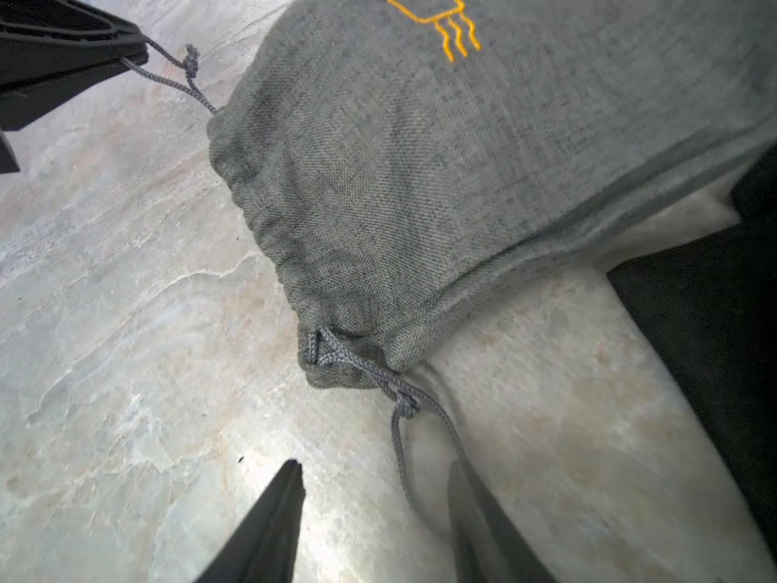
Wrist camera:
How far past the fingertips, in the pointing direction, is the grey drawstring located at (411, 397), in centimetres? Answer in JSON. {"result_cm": 4.1}
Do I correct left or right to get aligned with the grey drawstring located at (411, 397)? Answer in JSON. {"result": "right"}
